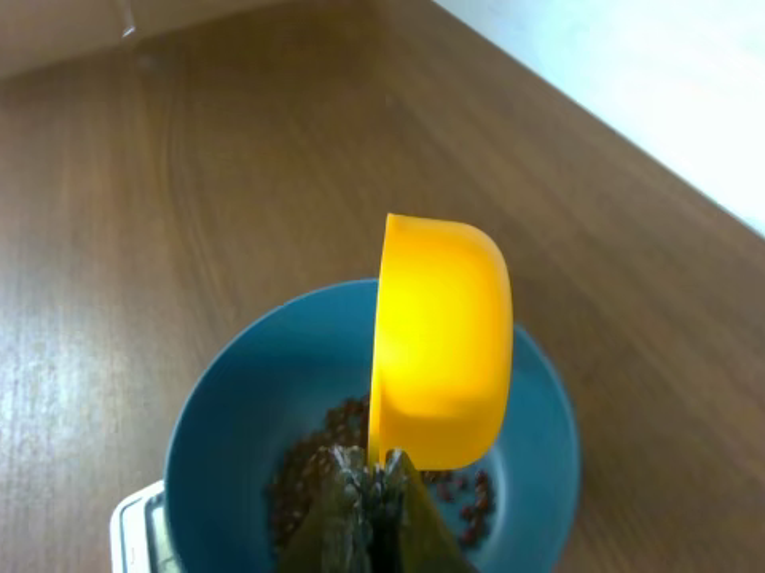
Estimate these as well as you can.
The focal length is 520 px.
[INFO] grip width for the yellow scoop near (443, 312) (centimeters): 3.1
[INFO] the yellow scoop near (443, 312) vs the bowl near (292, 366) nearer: yellow scoop
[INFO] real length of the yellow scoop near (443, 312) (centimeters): 5.9
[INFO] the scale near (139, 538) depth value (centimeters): 28.0
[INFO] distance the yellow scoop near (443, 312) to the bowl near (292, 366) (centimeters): 18.1
